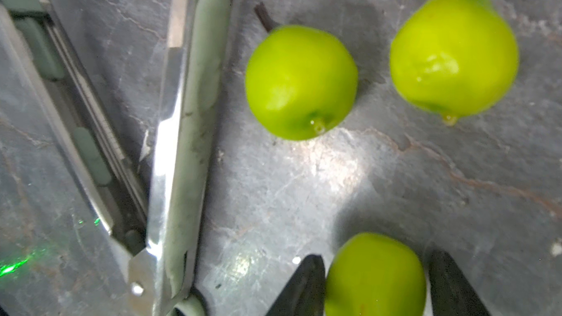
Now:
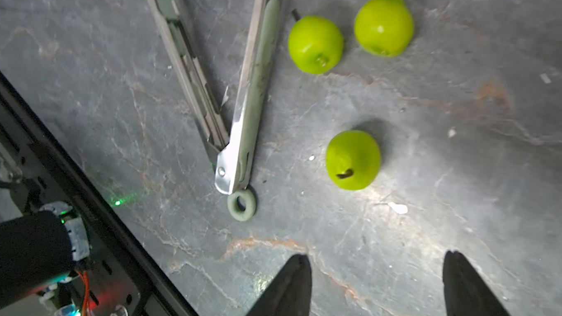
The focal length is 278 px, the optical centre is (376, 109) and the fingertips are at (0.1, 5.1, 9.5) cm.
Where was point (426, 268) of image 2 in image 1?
out of view
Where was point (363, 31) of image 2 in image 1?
[409, 69]
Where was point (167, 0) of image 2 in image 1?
out of view
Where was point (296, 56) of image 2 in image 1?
[264, 116]
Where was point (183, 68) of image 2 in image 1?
[52, 103]
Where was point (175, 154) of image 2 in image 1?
[72, 227]
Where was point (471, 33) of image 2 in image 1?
out of view
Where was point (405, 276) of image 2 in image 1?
out of view
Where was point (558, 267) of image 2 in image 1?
out of view
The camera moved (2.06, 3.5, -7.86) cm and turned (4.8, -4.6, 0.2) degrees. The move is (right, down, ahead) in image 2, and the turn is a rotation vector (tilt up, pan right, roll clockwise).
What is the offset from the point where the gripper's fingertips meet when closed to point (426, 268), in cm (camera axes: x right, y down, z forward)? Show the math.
In image 1: out of view, so can't triangulate
Depth by eye ≈ 16.7 cm
Right of the camera ≈ 3.0 cm
Down from the camera ≈ 8.9 cm
Offset = (right, down, depth) - fingertips = (3.0, 8.9, 16.7) - (0.1, 5.1, 9.5) = (2.9, 3.8, 7.2) cm
If I closed now, would that point be between the fingertips? no
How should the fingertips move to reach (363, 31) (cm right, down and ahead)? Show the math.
In image 1: (409, 69)
Lens distortion: small
Corrected for the turn = (409, 69) rotated by (-4.8, 4.6, -0.2) degrees = (431, 92)
Disparity in x = 431 - 363 = 68 px
Pixels from centre = 431 - 376 = 55 px
Depth = (focal length · move right - pixels from centre · move ahead) / disparity = (278 · 2.06 - 55 · (-7.86)) / 68 = (572.68 - (-432.3)) / 68 = 1004.98 / 68 = 14.8 cm
Right of the camera ≈ -0.7 cm
Down from the camera ≈ -3.9 cm
Offset = (right, down, depth) - fingertips = (-0.7, -3.9, 14.8) - (0.1, 5.1, 9.5) = (-0.8, -9.0, 5.3) cm
If I closed now, would that point be between the fingertips? no
